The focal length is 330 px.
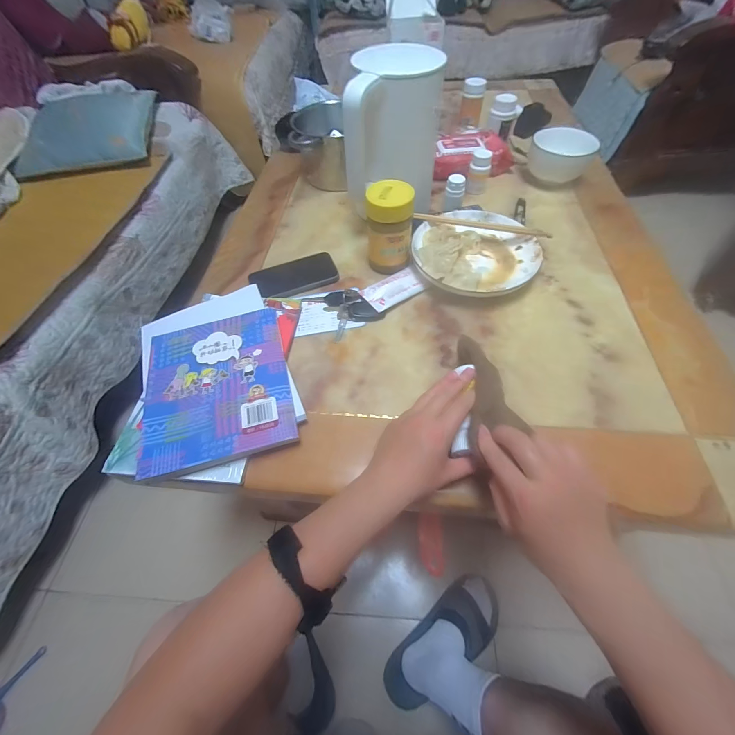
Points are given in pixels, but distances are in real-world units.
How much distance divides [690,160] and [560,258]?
47.58 inches

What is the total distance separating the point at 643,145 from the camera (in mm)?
1205

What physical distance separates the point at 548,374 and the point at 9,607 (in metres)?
1.10

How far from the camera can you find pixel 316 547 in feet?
0.87

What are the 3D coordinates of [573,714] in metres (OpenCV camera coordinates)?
(0.247, 0.416, 0.390)

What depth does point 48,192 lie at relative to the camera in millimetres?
880

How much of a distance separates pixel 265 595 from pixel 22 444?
0.71 metres

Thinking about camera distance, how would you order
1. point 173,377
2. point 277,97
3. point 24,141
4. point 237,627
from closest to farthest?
point 237,627 < point 173,377 < point 24,141 < point 277,97

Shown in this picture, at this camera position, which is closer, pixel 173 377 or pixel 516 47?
pixel 173 377

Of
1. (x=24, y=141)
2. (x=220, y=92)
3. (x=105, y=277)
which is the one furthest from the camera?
(x=220, y=92)

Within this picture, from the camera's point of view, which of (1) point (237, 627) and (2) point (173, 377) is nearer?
(1) point (237, 627)

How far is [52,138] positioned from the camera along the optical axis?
908 mm

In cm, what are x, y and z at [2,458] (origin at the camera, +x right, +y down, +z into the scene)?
(-67.9, 17.0, 60.6)

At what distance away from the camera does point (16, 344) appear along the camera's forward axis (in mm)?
633

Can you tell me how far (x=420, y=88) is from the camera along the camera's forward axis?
473 millimetres

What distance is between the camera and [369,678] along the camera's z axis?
0.72 meters

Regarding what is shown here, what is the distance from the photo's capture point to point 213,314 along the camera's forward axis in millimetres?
484

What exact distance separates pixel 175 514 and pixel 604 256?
127.4 centimetres

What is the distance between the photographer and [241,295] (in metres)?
0.51

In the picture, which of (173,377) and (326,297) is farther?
(326,297)

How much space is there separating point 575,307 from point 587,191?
1.158ft

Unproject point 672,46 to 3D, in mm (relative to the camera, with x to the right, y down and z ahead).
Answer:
(956, -1006, 1019)

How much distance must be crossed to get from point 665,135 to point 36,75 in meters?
2.20
